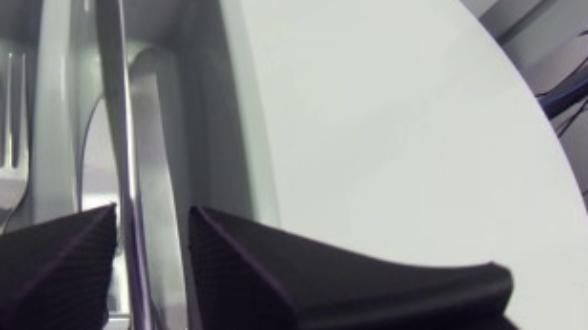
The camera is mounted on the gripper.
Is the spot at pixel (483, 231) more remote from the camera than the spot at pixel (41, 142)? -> Yes.
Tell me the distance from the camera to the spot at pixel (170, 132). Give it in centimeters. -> 17.7
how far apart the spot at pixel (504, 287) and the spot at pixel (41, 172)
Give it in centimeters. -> 12.9
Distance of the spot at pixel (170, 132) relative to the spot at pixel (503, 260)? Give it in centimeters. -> 23.2
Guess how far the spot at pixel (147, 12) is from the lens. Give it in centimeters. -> 16.4
